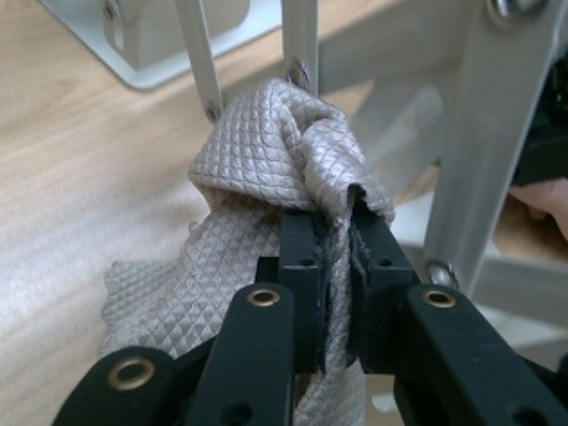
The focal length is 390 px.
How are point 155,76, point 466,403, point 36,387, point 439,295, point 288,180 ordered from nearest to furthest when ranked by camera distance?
point 466,403
point 439,295
point 288,180
point 36,387
point 155,76

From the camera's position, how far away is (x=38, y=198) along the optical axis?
0.167 metres

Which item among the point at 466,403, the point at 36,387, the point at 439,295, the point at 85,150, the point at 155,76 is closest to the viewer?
the point at 466,403

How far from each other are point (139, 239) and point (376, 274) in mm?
128

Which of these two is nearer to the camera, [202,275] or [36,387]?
[202,275]

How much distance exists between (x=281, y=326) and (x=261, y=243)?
0.041 metres

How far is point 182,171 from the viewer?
19.5cm

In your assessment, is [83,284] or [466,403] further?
[83,284]

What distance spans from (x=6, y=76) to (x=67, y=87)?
0.085 ft

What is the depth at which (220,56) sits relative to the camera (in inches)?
9.37

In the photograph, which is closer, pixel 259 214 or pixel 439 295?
pixel 439 295

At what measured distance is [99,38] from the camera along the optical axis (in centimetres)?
21.4

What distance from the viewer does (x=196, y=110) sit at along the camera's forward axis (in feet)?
0.703

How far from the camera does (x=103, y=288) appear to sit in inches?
6.28

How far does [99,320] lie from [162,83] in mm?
129

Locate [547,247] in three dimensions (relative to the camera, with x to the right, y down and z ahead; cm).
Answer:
(17.7, 2.3, 25.7)

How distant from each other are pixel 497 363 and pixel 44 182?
7.13 inches

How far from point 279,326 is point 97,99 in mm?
179

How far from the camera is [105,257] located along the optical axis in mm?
165

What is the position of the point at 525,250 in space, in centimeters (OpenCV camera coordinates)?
(15.7, 2.5, 25.0)

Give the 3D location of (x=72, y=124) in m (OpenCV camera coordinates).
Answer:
(-0.100, -0.042, 0.186)

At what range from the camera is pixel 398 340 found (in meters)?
0.075

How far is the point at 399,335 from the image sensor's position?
0.074 meters
